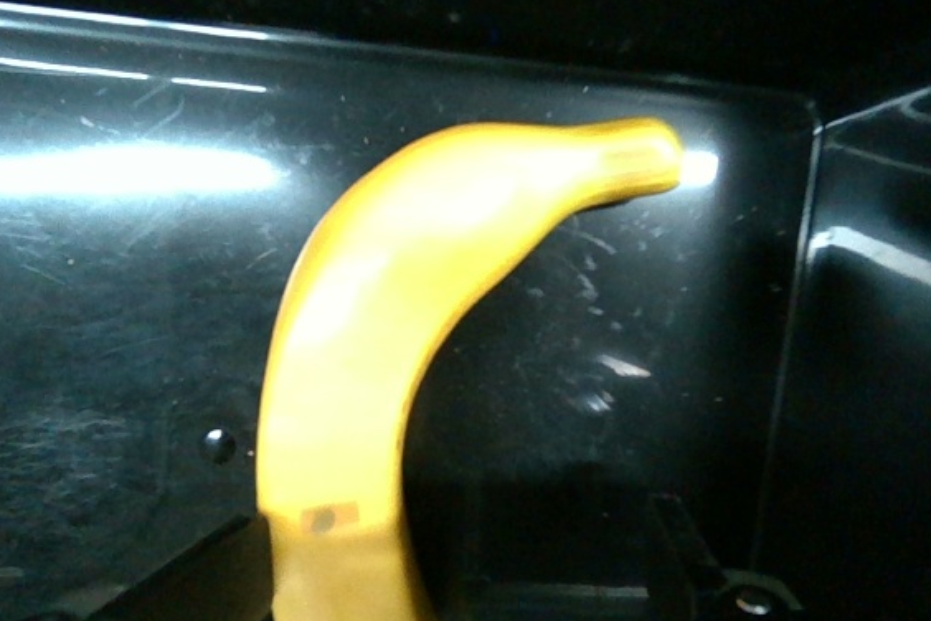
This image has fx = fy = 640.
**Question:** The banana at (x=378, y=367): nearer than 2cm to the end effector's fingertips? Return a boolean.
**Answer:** false

